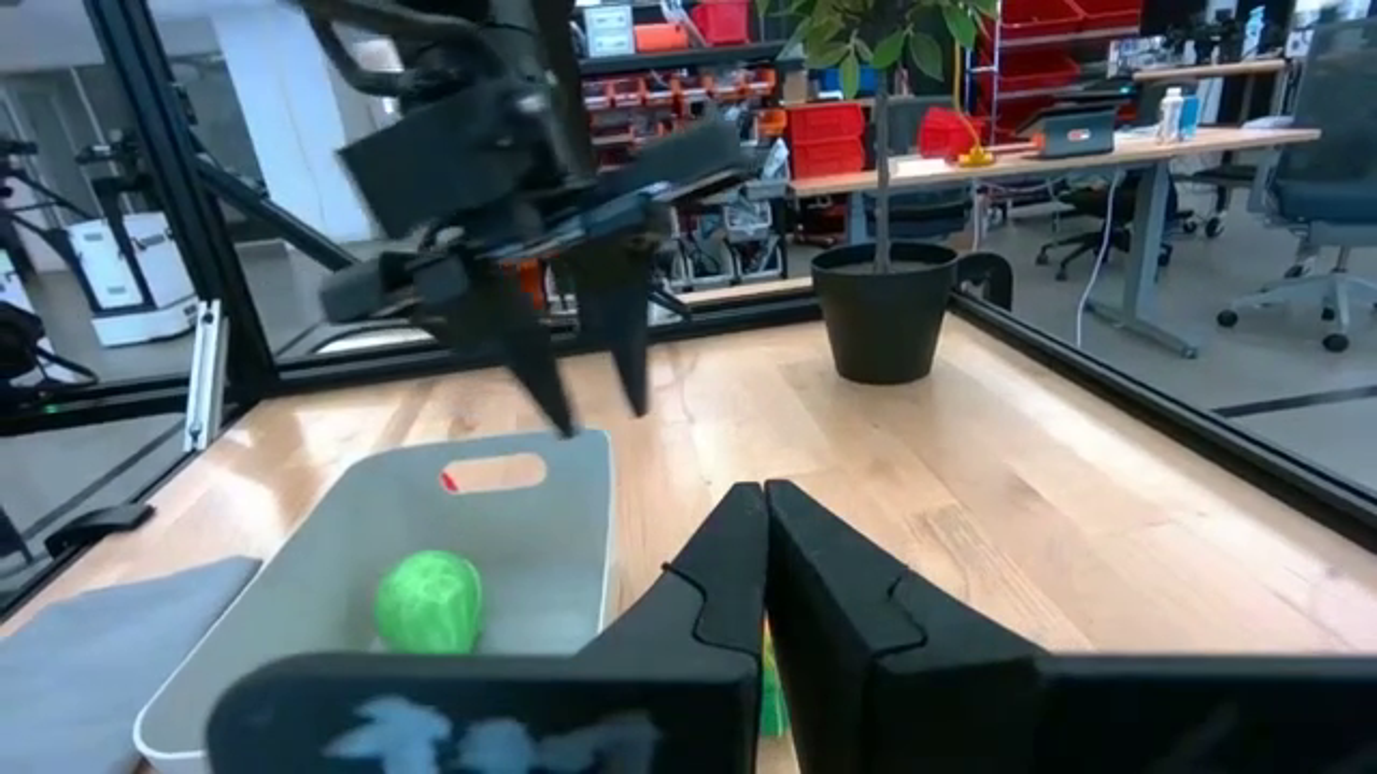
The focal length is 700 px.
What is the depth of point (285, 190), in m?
4.74
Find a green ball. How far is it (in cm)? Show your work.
Location: (427, 603)
Opposite edges: (375, 603), (480, 603)
Apparent span = 480 - 375 = 105 px
Physical span ≈ 4.9 cm
Distance from the camera = focal length * physical span / apparent span = 700 * 4.9 / 105 = 32.7 cm
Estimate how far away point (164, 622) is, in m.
0.36
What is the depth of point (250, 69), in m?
4.50
